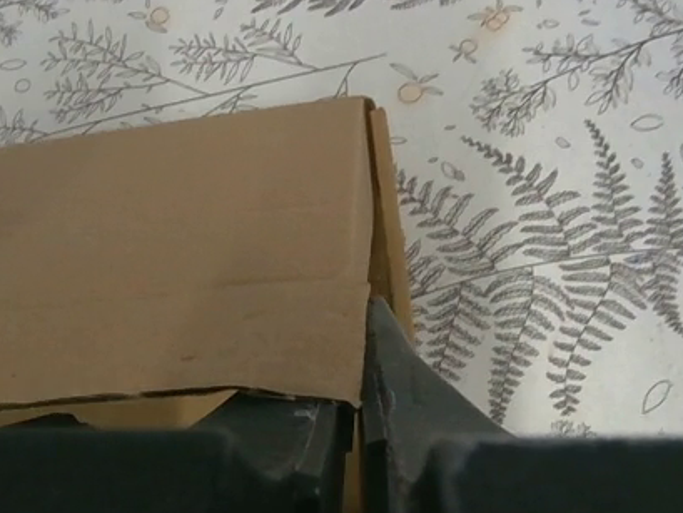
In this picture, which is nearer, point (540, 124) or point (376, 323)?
point (376, 323)

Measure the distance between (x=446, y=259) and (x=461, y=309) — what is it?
0.02 meters

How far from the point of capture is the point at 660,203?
0.783 feet

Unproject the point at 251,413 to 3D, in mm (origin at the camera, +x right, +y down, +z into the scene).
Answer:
(-11, 19, 88)

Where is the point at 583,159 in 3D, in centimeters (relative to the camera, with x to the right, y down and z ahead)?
(8.4, -3.3, 24.6)

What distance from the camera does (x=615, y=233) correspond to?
239 millimetres

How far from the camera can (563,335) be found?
235 mm

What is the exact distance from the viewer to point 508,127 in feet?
0.83

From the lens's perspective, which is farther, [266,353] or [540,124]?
[540,124]

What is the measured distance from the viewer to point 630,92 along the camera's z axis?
0.25 metres

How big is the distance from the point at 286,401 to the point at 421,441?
0.070 ft

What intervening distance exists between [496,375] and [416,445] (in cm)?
16.7

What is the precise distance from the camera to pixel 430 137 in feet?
0.84

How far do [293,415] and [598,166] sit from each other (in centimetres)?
19.0

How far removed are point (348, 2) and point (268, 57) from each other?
0.04 meters

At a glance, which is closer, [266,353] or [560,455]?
[560,455]

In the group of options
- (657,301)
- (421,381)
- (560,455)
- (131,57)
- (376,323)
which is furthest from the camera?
(131,57)

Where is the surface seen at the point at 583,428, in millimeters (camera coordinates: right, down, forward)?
(77, 54, 228)

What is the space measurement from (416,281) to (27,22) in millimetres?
194

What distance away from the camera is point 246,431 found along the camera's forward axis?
0.08 metres

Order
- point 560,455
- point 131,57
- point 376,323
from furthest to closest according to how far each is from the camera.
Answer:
point 131,57 → point 376,323 → point 560,455

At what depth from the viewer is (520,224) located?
0.803 ft

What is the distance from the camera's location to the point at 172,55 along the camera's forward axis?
0.28 meters
